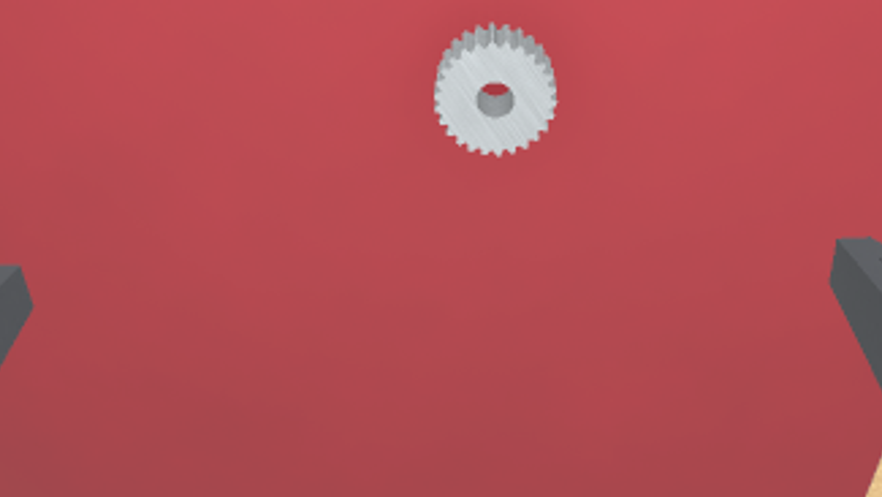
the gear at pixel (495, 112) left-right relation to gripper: right
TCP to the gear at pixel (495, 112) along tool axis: 17.0 centimeters
